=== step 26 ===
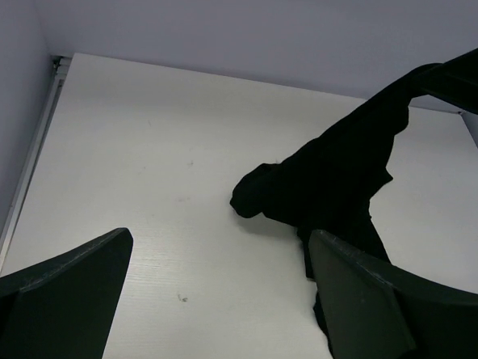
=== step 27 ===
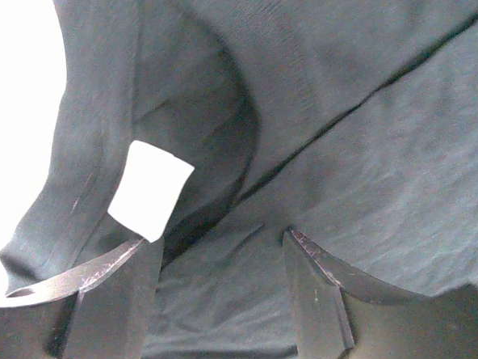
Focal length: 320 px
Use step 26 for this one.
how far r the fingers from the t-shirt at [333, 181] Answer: I'd put it at 13.8 in.
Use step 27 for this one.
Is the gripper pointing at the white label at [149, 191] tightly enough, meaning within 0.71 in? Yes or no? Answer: no
